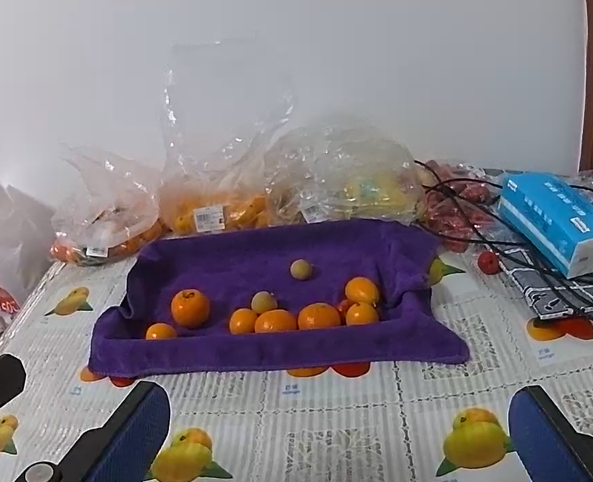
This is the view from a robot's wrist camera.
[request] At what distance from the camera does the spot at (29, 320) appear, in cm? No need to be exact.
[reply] It's 53 centimeters away.
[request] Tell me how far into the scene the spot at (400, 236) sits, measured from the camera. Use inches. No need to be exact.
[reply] About 20 inches.
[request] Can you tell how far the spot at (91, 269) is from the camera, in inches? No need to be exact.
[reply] 25 inches or so.
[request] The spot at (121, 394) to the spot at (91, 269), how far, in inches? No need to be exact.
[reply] Around 12 inches.
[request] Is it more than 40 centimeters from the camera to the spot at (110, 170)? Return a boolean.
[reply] True
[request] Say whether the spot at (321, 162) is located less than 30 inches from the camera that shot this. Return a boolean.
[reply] True
